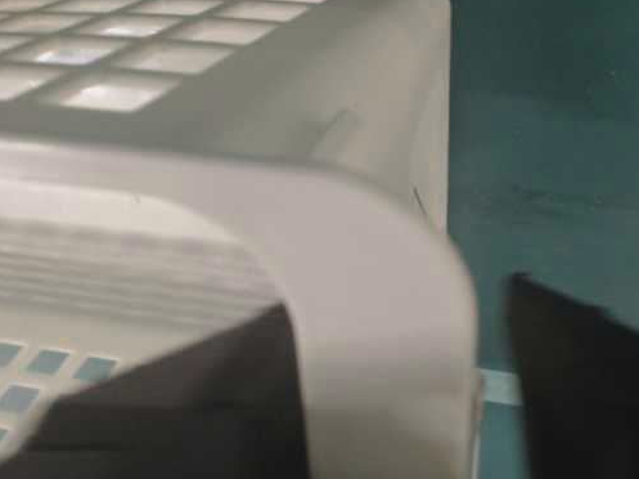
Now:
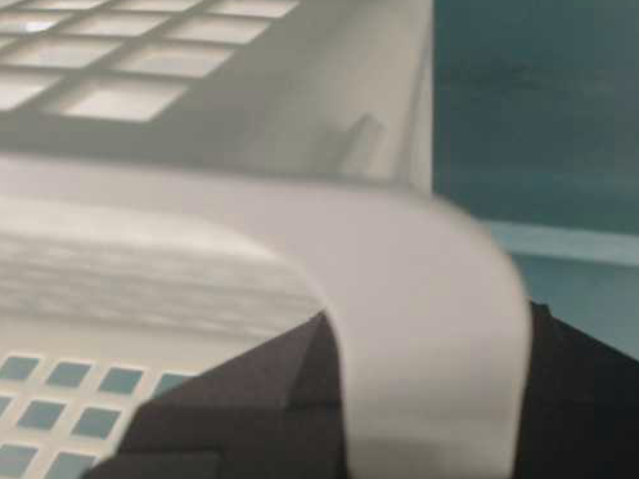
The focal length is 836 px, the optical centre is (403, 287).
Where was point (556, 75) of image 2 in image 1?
[558, 208]
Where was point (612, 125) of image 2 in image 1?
[636, 267]
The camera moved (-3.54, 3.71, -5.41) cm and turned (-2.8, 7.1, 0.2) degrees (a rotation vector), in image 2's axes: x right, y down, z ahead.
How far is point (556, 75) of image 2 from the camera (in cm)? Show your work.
Match in image 1: (558, 208)
Lens distortion: small
Without the rotation = (558, 208) rotated by (2.8, -7.1, -0.2) degrees = (453, 168)
Parallax in x = 453 - 556 = -103 px
Pixels from centre = 453 - 403 = 50 px
Depth = (focal length × move right - pixels from centre × move ahead) / parallax = (836 × (-3.54) - 50 × (-5.41)) / (-103) = (-2959.44 - (-270.5)) / (-103) = -2688.94 / (-103) = 26.1 cm
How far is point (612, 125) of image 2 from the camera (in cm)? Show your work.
Match in image 1: (636, 267)
Lens distortion: small
Without the rotation = (636, 267) rotated by (2.8, -7.1, -0.2) degrees = (528, 226)
Parallax in y = 226 - 125 = 101 px
Pixels from centre = 226 - 287 = -61 px
Depth = (focal length × move down - pixels from centre × move ahead) / parallax = (836 × 3.71 - (-61) × (-5.41)) / 101 = (3101.56 - 330.01) / 101 = 2771.55 / 101 = 27.4 cm
